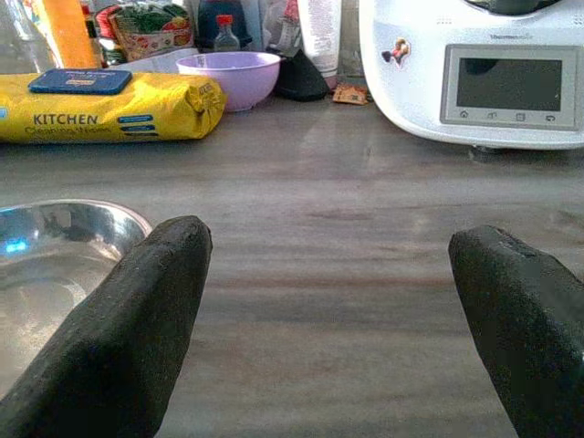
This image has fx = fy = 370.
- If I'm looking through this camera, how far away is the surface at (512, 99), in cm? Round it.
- 34 cm
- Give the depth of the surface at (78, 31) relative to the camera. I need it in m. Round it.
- 0.50 m
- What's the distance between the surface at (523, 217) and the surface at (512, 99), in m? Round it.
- 0.14 m
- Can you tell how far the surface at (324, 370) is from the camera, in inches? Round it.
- 6 in
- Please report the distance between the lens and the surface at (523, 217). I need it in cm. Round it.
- 27 cm
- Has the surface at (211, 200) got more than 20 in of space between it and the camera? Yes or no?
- no
